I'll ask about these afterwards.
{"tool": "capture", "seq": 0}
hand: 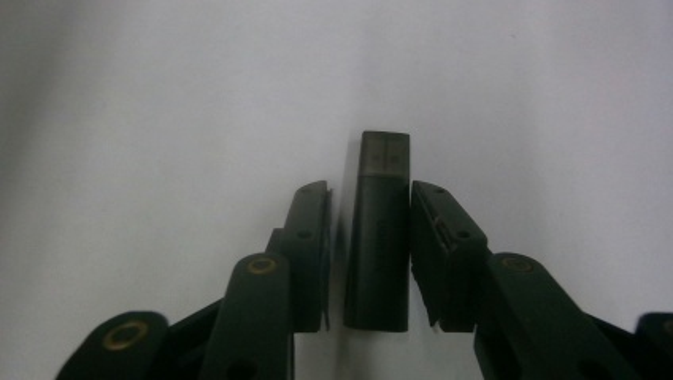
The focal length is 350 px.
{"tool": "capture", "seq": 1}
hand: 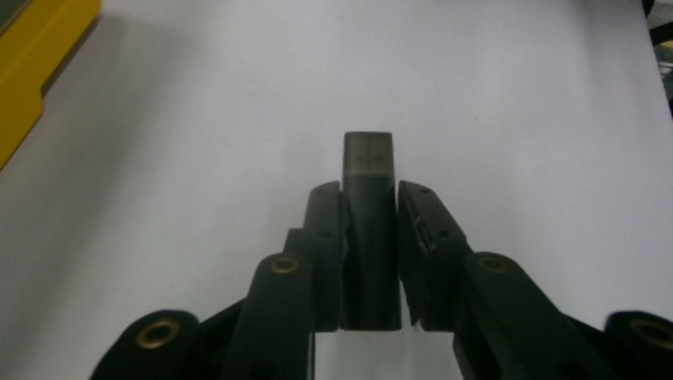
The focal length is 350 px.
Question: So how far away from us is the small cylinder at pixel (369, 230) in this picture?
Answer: 9.4 cm, roughly.

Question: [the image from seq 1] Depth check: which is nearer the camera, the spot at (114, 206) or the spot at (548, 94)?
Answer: The spot at (114, 206) is nearer.

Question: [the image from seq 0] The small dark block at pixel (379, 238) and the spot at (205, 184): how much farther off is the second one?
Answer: Around 2.2 cm deeper.

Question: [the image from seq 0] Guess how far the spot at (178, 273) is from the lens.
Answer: It's roughly 10.5 cm from the lens.

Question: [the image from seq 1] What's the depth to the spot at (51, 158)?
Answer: It's 15.6 cm away.

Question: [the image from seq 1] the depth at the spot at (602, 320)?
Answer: Close to 13.9 cm.

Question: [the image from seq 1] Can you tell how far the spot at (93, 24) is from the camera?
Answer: I'd estimate 19.2 cm.

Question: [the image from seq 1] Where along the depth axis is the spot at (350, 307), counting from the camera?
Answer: Around 8.9 cm.

